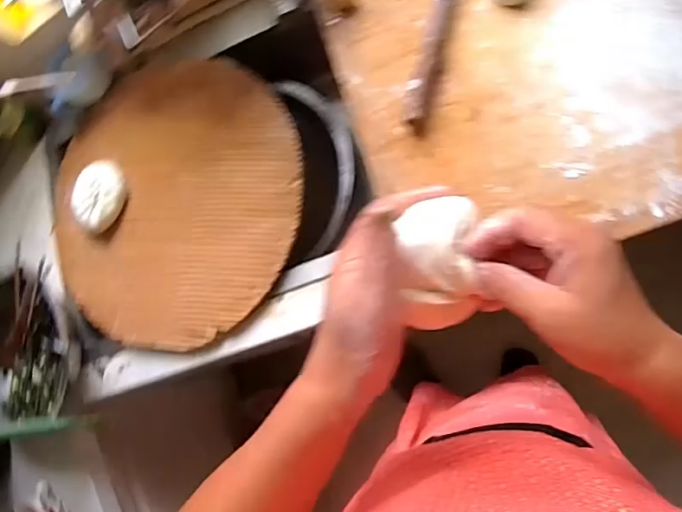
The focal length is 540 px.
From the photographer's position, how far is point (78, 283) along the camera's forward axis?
0.782 m

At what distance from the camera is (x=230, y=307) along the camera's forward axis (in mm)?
698

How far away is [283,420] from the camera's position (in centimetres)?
33.3

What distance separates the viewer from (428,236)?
32.7 cm

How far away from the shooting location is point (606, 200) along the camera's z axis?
562 mm

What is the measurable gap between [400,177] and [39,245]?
24.67 inches

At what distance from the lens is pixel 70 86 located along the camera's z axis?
0.728m

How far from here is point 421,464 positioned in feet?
1.281

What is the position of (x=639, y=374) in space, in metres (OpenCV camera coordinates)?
(0.175, 0.068, 0.274)

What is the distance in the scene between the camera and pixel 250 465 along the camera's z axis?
0.327 m

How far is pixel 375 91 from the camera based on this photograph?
2.145 ft

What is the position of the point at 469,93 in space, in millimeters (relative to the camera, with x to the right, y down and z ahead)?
(155, -199, 621)

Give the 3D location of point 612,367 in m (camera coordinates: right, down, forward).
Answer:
(0.160, 0.065, 0.283)
